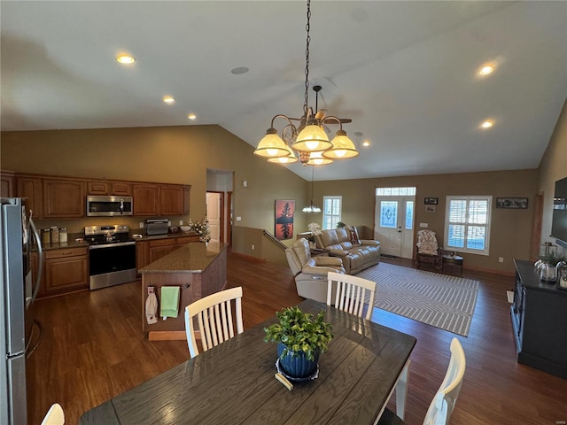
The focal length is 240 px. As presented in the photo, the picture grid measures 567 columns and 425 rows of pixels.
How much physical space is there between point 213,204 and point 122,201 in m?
3.48

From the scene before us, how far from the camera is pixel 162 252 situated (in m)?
5.13

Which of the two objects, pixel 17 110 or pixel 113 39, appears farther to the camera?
pixel 17 110

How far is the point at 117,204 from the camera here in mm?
4797

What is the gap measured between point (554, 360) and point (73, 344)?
16.8 feet

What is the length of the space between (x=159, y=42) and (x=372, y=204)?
25.0 ft

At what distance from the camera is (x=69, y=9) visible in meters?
1.66

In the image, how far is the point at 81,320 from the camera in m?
3.25

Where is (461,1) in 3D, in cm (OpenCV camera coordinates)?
(164, -195, 225)

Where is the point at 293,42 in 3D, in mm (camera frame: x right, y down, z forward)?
(107, -1784, 2551)

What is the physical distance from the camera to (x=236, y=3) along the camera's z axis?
1.88 metres

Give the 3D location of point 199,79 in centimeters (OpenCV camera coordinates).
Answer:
(-107, -171, 312)

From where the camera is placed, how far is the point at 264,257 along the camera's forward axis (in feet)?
22.0

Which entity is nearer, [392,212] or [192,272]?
[192,272]

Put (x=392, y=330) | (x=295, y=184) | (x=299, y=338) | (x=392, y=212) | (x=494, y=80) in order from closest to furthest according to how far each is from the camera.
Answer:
1. (x=299, y=338)
2. (x=392, y=330)
3. (x=494, y=80)
4. (x=392, y=212)
5. (x=295, y=184)

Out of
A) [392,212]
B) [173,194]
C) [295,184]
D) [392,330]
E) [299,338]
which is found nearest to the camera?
[299,338]

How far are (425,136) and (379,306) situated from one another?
3.79m

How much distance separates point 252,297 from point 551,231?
15.6 ft

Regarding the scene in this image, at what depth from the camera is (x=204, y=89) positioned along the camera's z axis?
352 cm

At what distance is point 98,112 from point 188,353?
3763 mm

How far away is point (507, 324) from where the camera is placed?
3.51 m

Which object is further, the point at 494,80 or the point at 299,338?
the point at 494,80

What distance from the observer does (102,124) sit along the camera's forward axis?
4473mm
